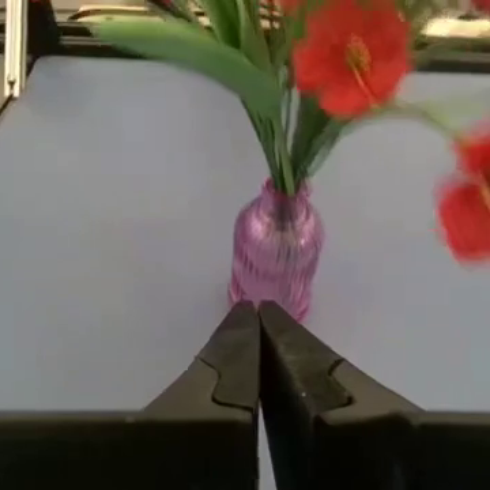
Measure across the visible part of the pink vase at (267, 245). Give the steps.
Physical span ~ 5.6 cm
Endpoints: (235, 238), (318, 256)
Span in the image = sqrt((318 - 235)**2 + (256 - 238)**2) = 85 px
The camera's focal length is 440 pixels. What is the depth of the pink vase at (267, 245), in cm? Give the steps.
Distance = focal length * physical span / span in the image = 440 * 5.6 / 85 = 29.0 cm
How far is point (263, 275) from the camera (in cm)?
28.7
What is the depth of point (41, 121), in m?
0.518
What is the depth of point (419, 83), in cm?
58.2
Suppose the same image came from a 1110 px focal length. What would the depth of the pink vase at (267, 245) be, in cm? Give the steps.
Distance = focal length * physical span / span in the image = 1110 * 5.6 / 85 = 73.1 cm
